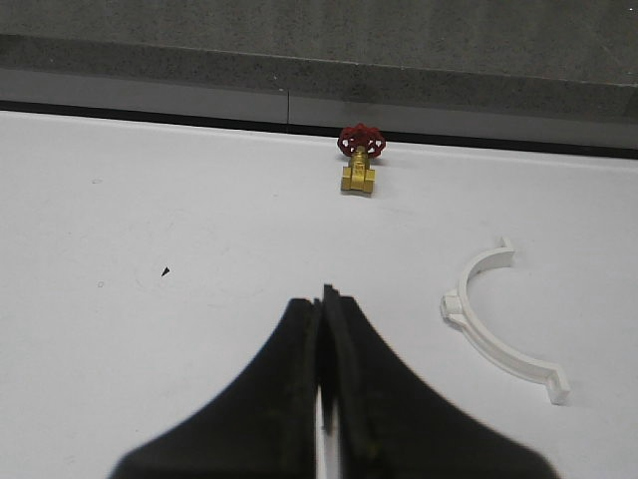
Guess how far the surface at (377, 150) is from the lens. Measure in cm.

53.8 cm

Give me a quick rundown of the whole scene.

A dark gripper points out over a white surface from the bottom of the frame. Near the back edge there's a brass valve with a red handwheel, and to the right lies a white curved part shaped like an arc. Behind the surface is a grey strip with a darker grey area above it.

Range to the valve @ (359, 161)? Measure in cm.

51.2 cm

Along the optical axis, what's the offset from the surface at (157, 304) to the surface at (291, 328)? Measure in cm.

-29.0 cm

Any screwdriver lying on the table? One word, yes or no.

No

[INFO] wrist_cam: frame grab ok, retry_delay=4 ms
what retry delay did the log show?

The log shows a retry delay of 4 ms.

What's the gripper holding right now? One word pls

Nothing

